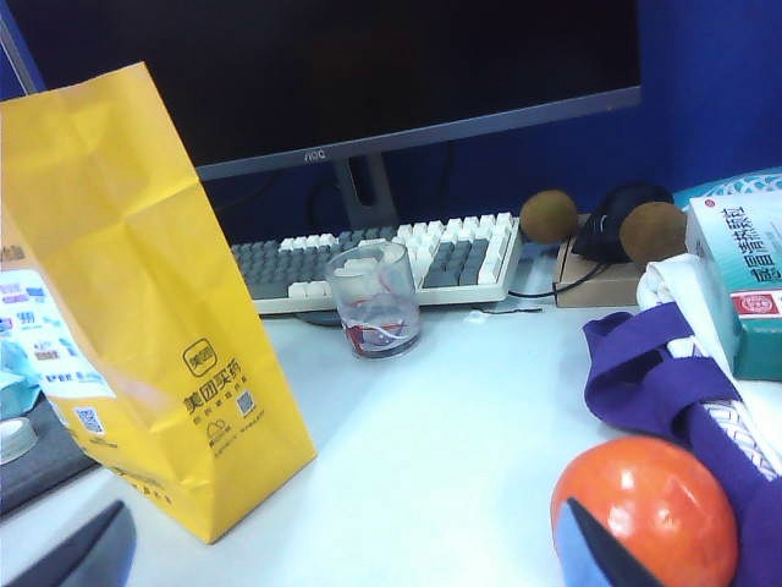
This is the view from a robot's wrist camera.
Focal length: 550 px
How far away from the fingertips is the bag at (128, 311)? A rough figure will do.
About 0.26 metres straight-line.

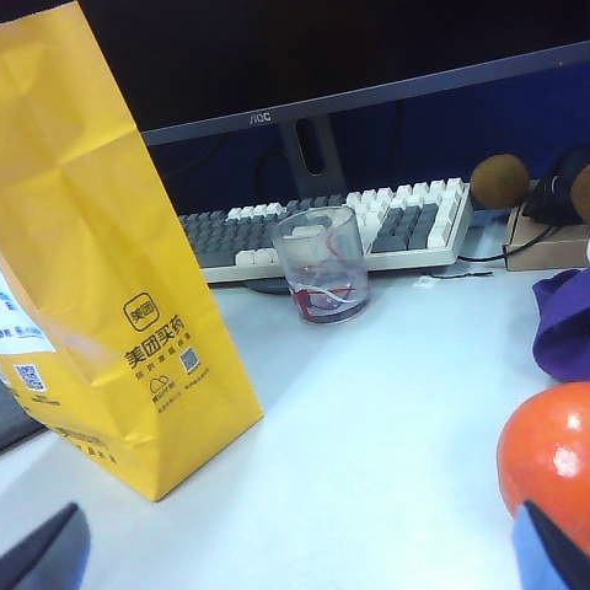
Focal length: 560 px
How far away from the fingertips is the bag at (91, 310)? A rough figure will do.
About 0.26 metres straight-line.

